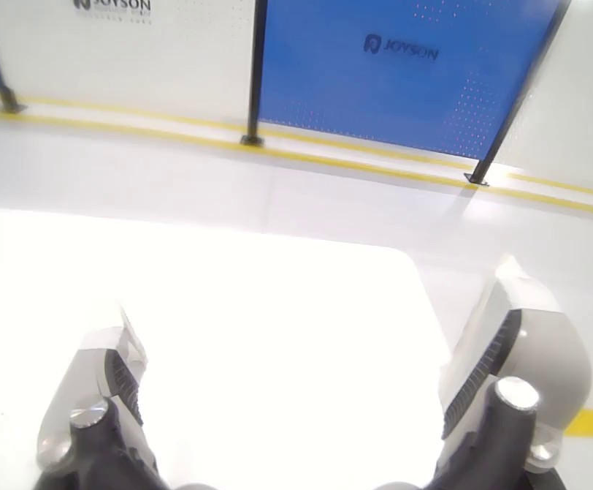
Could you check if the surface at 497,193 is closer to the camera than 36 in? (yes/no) no
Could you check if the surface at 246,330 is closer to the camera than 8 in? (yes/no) no
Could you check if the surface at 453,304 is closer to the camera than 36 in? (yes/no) no
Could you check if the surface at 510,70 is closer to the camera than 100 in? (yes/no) yes
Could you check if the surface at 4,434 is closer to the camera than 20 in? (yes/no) yes
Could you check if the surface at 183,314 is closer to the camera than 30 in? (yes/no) yes
